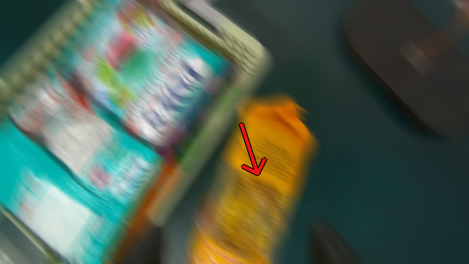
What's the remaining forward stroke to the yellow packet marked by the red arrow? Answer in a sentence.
It's 82 millimeters.
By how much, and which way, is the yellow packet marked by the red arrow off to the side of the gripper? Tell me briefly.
Looks like 17 millimeters to the right.
